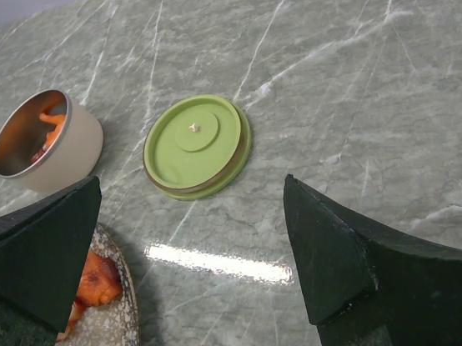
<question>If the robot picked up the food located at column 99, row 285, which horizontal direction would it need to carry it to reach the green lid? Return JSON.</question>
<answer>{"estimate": "right"}</answer>
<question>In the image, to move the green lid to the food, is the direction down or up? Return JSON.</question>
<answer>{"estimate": "down"}</answer>
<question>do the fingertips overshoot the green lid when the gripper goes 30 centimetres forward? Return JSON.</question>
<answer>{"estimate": true}</answer>
